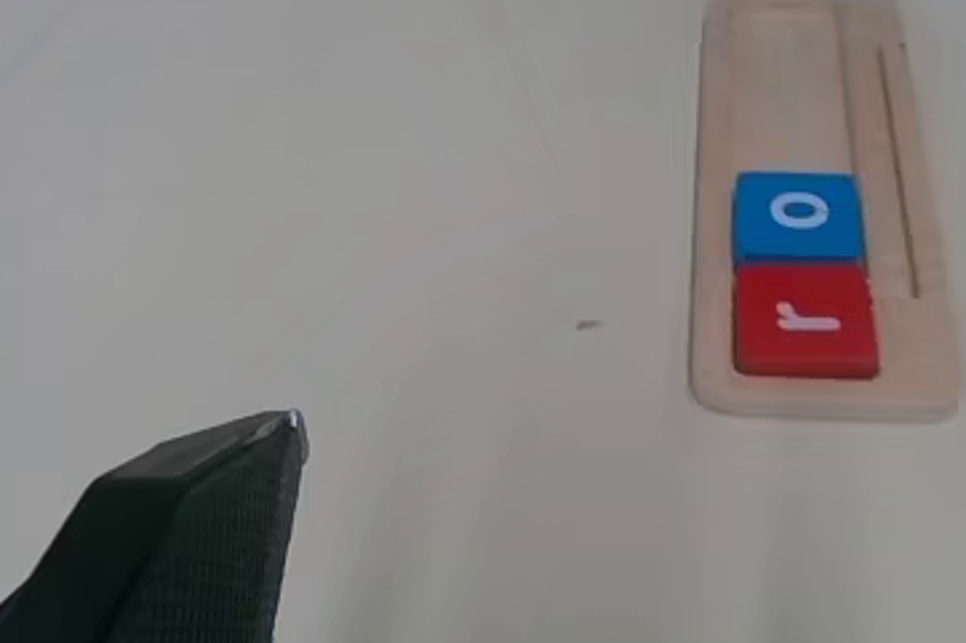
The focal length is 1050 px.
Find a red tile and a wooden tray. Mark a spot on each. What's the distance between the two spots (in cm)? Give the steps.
Red tile: at (801, 316), depth: about 22.8 cm
Wooden tray: at (807, 81), depth: about 29.0 cm
Gap across the image: about 6.9 cm
Depth gap = 29.0 - 22.8 = 6.2 cm
Total distance = sqrt(gap across the image^2 + depth gap^2) = sqrt(6.9^2 + 6.2^2) = 9.3 cm
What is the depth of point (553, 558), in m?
0.203
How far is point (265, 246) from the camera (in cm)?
26.4
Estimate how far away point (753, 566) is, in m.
0.201
